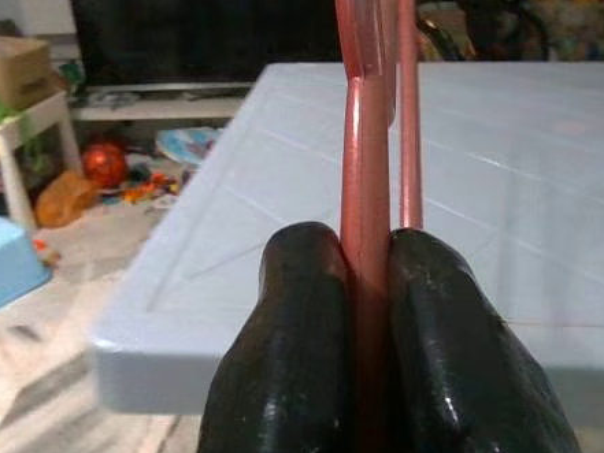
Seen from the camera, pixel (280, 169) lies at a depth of forty-nine centimetres.
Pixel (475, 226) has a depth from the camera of thirty-nine centimetres.
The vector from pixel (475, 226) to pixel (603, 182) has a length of fifteen centimetres.
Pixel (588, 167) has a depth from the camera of forty-eight centimetres.
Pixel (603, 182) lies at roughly forty-six centimetres from the camera.
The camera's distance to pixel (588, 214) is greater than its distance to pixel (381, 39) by thirty centimetres.
